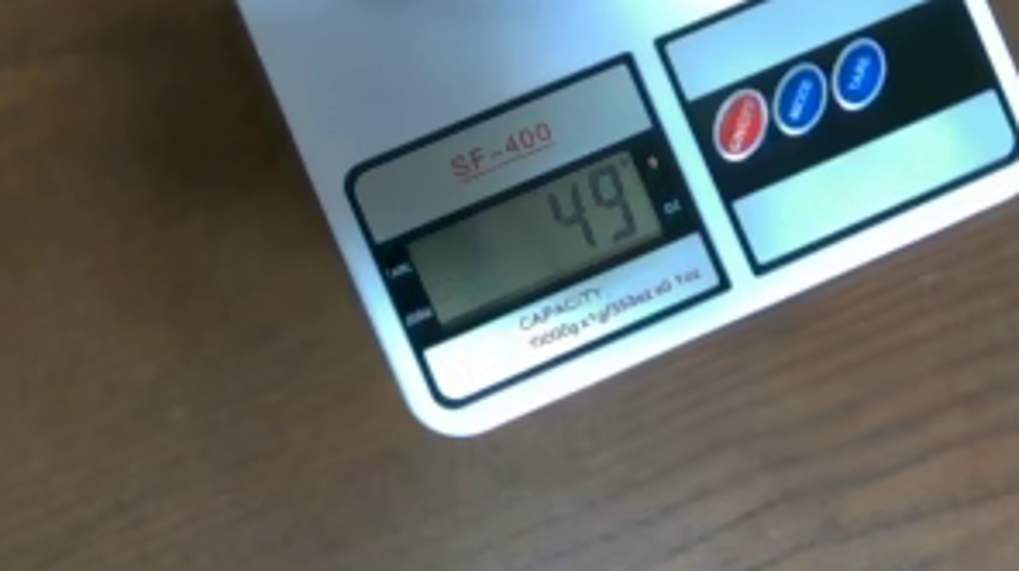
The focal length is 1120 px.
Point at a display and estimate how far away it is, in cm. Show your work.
Pixel: (583, 218)
Edge pixels: (423, 288), (644, 191)
Apparent size = sqrt((644 - 423)**2 + (288 - 191)**2) = 241 px
Physical size ~ 5.2 cm
Distance = focal length * physical size / apparent size = 1120 * 5.2 / 241 = 24.2 cm
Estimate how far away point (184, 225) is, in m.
0.257
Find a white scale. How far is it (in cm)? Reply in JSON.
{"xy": [652, 94], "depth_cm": 24.3}
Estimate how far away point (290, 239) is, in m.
0.257
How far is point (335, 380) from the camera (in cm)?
25.3
